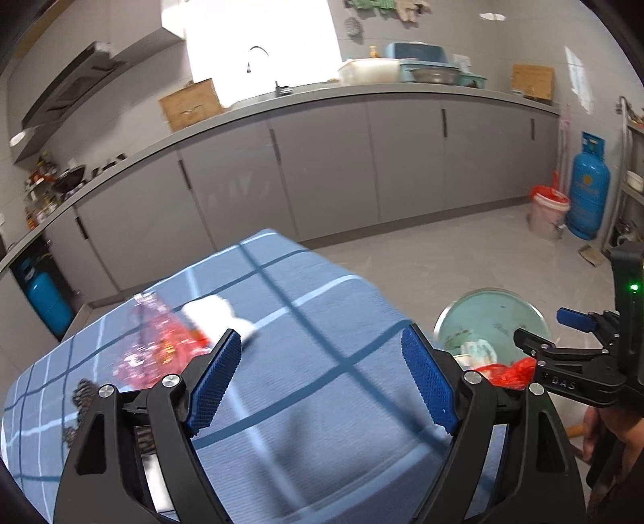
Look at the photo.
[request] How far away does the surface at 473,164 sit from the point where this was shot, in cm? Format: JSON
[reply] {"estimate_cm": 111.7}
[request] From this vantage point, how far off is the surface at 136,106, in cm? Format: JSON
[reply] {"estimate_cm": 109.3}
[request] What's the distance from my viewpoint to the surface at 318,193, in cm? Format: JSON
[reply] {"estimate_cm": 112.3}
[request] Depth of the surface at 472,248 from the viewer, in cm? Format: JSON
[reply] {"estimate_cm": 107.8}
